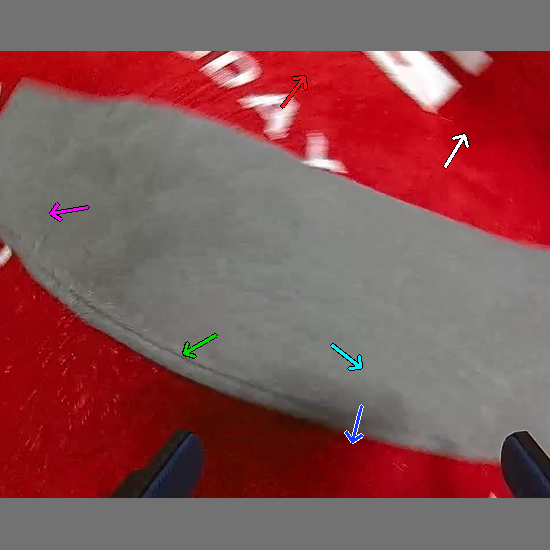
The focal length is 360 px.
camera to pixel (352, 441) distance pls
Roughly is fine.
Depth: 13 cm.
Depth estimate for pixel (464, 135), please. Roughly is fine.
Roughly 23 cm from the viewpoint.
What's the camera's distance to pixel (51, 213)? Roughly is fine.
It's 14 cm away.
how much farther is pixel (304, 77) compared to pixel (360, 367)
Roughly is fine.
By about 6 cm.
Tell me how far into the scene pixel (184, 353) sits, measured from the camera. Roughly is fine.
The camera is 13 cm from pixel (184, 353).
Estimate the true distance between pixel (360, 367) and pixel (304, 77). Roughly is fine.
My estimate is 17 cm.
